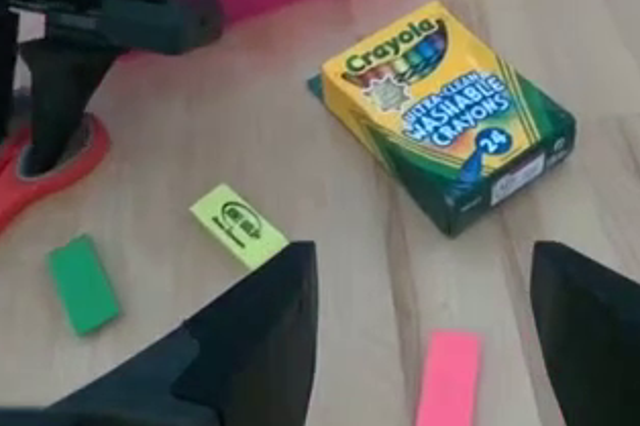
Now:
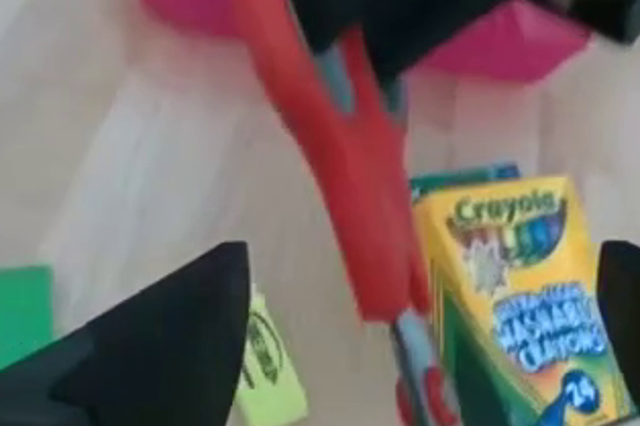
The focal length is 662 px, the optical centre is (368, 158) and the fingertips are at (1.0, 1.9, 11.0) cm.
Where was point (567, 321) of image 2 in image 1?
[470, 100]
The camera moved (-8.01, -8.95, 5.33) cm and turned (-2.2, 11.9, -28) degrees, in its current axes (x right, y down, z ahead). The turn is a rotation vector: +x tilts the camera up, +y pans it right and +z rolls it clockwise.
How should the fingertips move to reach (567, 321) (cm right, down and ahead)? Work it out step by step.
In image 1: (470, 100)
Lens distortion: small
With the camera's turn undone = (470, 100) rotated by (2.2, -11.9, 28) degrees = (358, 98)
Disparity in y = 98 - 321 = -223 px
Pixels from centre = 98 - 158 = -60 px
Depth = (focal length * move down - pixels from centre * move ahead) / disparity = (662 * (-8.95) - (-60) * 5.33) / (-223) = (-5924.9 - (-319.8)) / (-223) = -5605.1 / (-223) = 25.1 cm
Right of the camera = (x - centre x) * depth / focal length = (567 - 368) * 25.1 / 662 = 7.5 cm
Down from the camera = (y - centre y) * depth / focal length = (321 - 158) * 25.1 / 662 = 6.2 cm
From the fingertips = (right, down, depth) - fingertips = (7.5, 6.2, 25.1) - (1.0, 1.9, 11.0) = (6.5, 4.3, 14.1) cm
Would the fingertips close on that exact spot? no
